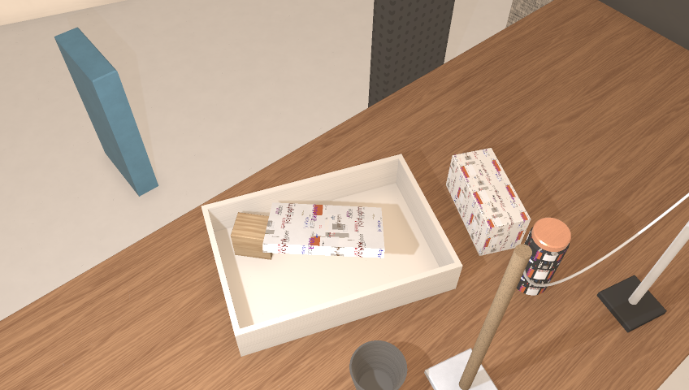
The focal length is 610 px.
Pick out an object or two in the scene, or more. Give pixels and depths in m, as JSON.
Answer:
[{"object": "book", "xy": [324, 230], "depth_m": 1.011}, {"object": "box", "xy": [487, 201], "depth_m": 1.070}, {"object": "block", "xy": [249, 236], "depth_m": 1.047}, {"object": "jar", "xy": [544, 253], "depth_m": 0.953}]

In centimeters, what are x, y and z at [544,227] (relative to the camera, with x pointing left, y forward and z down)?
(-31.4, 96.1, 5.0)

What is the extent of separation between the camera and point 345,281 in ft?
3.498

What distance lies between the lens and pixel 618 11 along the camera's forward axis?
5.138ft

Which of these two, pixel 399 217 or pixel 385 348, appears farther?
pixel 399 217

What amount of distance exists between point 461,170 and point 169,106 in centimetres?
166.5

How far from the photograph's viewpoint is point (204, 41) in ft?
8.961

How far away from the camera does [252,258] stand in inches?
43.03

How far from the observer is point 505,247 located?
1105mm

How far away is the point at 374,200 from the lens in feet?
3.863

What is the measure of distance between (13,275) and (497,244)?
161.9cm

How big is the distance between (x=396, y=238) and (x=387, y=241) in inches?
0.77

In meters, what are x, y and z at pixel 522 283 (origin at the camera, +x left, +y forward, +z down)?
(-0.300, 1.038, 0.151)

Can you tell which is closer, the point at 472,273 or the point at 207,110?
the point at 472,273

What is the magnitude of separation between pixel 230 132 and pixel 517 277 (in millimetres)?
1855

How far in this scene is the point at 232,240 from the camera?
1.059 m

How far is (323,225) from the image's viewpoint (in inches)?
40.33

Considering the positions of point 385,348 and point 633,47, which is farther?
point 633,47
